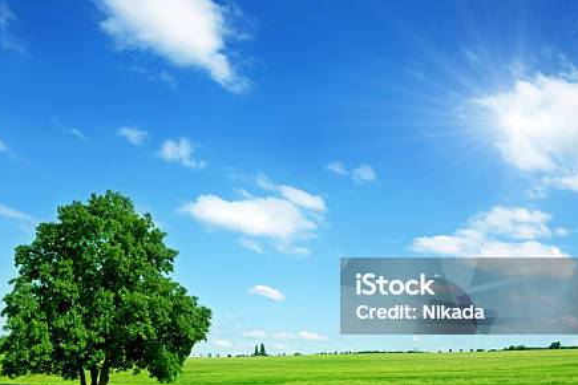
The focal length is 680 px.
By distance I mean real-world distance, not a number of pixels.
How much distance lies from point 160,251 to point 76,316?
719 centimetres

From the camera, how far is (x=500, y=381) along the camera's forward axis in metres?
53.1

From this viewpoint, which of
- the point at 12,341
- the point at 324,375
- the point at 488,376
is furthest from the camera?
the point at 324,375

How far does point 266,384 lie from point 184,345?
20041 millimetres

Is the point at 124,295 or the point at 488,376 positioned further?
the point at 488,376

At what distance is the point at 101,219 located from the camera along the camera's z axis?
143 ft

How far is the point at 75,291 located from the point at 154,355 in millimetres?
6756

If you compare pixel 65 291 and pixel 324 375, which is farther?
pixel 324 375

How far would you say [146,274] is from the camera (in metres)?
44.1

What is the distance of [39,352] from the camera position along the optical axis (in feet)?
133

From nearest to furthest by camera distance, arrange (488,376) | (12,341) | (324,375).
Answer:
(12,341) → (488,376) → (324,375)

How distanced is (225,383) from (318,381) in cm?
982

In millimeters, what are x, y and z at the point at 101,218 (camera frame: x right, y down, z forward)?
(-12346, 1719, 44378)

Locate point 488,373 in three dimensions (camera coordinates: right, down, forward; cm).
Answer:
(1910, 1743, 6557)

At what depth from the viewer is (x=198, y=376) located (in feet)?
254

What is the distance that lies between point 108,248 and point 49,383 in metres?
25.0

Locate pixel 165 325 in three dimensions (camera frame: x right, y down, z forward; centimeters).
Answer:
(-812, 878, 4422)

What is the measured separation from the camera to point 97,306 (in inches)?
1656

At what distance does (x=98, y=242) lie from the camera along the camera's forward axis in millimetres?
43691

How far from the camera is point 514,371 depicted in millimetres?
67862

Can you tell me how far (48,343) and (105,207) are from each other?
9460 mm

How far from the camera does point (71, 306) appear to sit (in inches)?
1682

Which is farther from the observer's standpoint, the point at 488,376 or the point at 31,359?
the point at 488,376
